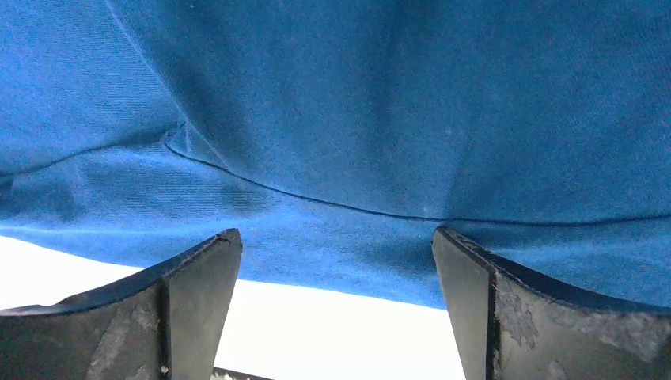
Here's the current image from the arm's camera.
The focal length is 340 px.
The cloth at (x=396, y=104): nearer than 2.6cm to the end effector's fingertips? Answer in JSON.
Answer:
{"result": false}
